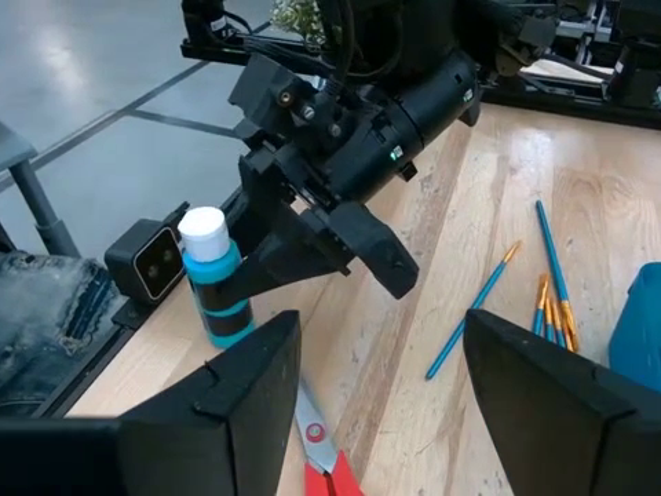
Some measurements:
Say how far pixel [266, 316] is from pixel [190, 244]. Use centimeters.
9.8 centimeters.
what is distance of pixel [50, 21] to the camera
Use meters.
3.436 meters.
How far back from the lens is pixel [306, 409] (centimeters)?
27.5 centimeters.
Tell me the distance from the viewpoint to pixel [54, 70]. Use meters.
2.767 meters.
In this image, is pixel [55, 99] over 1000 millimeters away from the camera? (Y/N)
Y.
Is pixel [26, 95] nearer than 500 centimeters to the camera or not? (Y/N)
Y.
